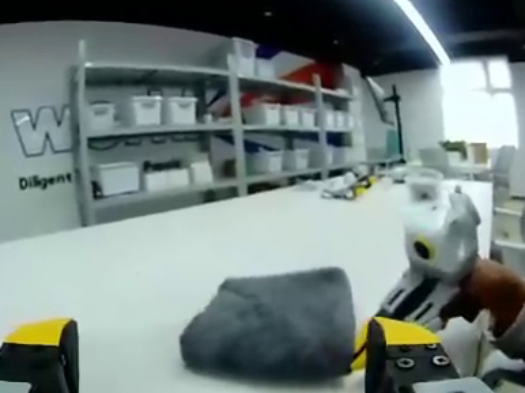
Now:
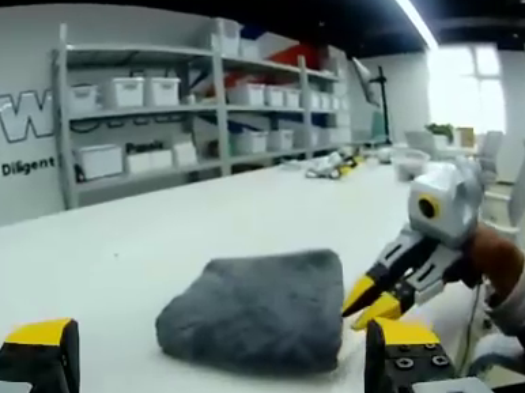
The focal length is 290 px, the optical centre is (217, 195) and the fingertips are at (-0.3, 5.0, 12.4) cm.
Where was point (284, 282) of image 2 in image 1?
[298, 297]
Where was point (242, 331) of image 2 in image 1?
[262, 344]
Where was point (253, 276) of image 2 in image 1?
[268, 293]
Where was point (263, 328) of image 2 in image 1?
[281, 341]
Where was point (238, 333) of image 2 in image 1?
[258, 346]
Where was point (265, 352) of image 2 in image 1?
[284, 363]
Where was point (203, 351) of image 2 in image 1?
[225, 364]
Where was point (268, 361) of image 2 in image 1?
[286, 371]
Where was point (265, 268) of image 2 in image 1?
[279, 286]
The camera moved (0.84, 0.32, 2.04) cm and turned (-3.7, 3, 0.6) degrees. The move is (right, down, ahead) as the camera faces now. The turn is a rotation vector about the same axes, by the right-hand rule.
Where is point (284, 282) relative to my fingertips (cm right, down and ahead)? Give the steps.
Same point in image 1: (298, 297)
Lens distortion: small
Corrected for the turn = (298, 297) rotated by (3.7, -3, -0.6) degrees = (281, 274)
Disparity in y = 274 - 282 = -8 px, too small to triangulate
Depth by eye: about 31.6 cm
Right of the camera: about 7.7 cm
Down from the camera: about 9.9 cm
Offset = (right, down, depth) - fingertips = (7.7, 9.9, 31.6) - (-0.3, 5.0, 12.4) = (8.0, 4.9, 19.2) cm
Between the fingers? no
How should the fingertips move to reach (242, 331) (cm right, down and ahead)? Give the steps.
Same point in image 1: (262, 344)
Lens distortion: too large to triangulate
Depth by eye: about 25.6 cm
Right of the camera: about 2.4 cm
Down from the camera: about 13.0 cm
Offset = (right, down, depth) - fingertips = (2.4, 13.0, 25.6) - (-0.3, 5.0, 12.4) = (2.7, 8.0, 13.2) cm
Between the fingers? no
